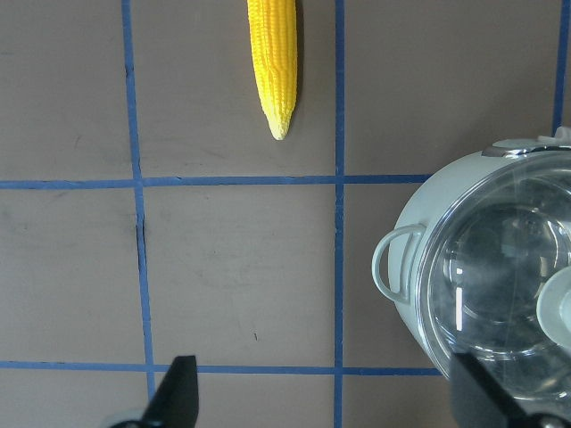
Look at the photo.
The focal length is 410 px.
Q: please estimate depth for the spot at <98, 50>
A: I'd say 19 inches.
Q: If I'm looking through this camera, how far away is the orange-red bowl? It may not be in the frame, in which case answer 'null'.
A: null
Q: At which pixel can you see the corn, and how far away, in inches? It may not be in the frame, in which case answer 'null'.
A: <274, 62>, 17 inches
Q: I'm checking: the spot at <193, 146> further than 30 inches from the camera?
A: No
